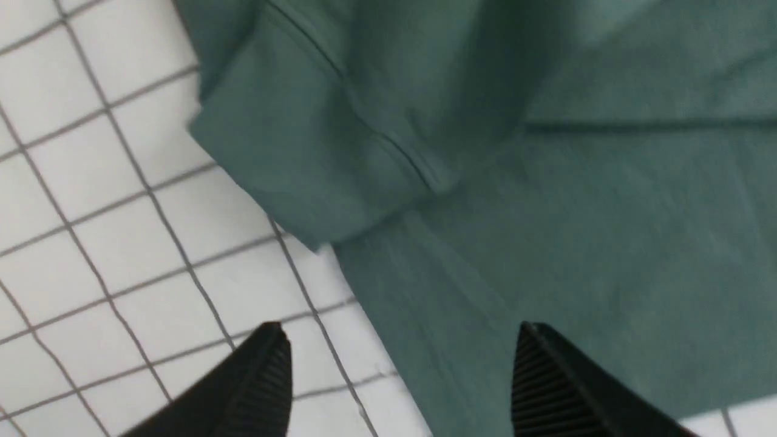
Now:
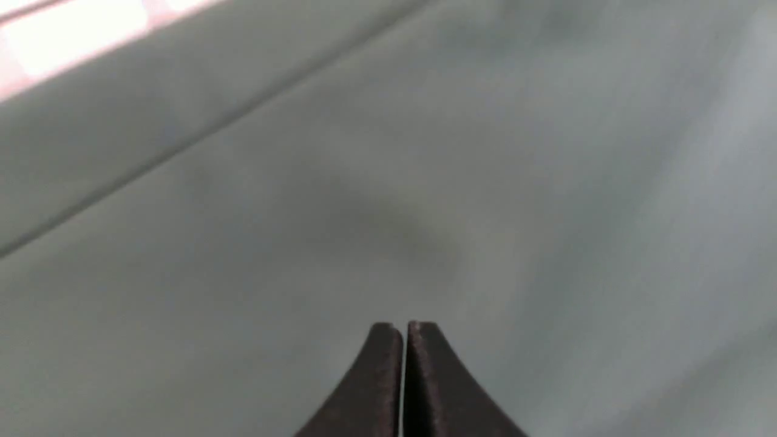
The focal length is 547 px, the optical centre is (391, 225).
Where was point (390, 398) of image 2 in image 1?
on the gripper
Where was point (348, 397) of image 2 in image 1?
on the gripper
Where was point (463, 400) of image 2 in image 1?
on the gripper
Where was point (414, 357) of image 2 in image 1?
on the gripper
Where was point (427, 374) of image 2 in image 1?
on the gripper
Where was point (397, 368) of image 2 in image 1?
on the gripper
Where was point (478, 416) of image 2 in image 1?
on the gripper
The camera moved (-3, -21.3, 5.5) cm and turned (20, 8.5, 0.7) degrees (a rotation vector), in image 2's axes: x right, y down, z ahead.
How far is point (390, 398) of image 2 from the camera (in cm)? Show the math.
Match in image 1: it moves with the camera, so can't triangulate
Estimated depth ≈ 8.4 cm
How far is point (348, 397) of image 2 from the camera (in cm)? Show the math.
Match in image 1: it moves with the camera, so can't triangulate
Estimated depth ≈ 8.4 cm
